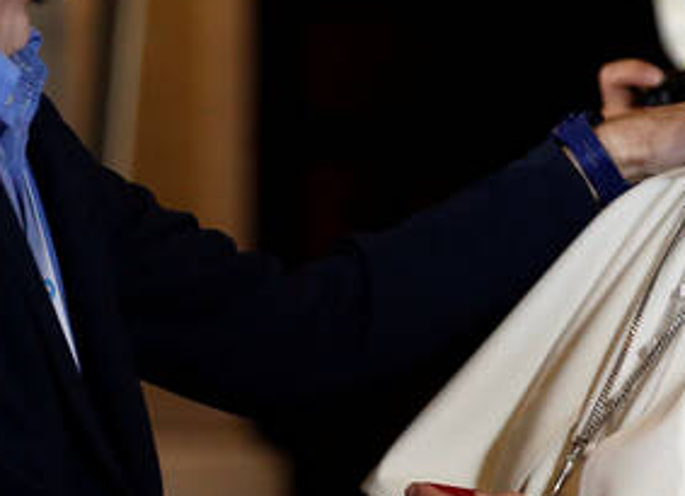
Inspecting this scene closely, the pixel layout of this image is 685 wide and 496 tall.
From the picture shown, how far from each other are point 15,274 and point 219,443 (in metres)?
11.2

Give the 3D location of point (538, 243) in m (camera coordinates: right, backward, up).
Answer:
(0.23, -5.74, 0.01)

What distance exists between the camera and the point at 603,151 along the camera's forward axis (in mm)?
5729

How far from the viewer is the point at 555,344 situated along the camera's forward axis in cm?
559

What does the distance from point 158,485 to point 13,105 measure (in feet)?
1.38

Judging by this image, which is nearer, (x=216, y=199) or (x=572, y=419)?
(x=572, y=419)

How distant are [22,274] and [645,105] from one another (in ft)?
5.85

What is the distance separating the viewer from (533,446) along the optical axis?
5.28m

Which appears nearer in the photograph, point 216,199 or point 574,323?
point 574,323

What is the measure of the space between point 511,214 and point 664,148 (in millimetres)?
208

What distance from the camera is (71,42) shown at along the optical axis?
1519cm

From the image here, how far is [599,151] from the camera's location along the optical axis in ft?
18.8

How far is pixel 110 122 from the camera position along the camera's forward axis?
46.5ft

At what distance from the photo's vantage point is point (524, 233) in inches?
226

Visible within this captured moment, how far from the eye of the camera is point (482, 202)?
228 inches

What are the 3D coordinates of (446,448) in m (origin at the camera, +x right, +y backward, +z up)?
(0.12, -5.48, -0.23)

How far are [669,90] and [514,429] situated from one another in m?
0.79

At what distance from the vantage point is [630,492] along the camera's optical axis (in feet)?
15.5

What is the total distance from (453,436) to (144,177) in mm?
10830

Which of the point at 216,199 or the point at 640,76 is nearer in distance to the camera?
the point at 640,76

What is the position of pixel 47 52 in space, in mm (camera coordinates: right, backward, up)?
(-893, -14719, 593)
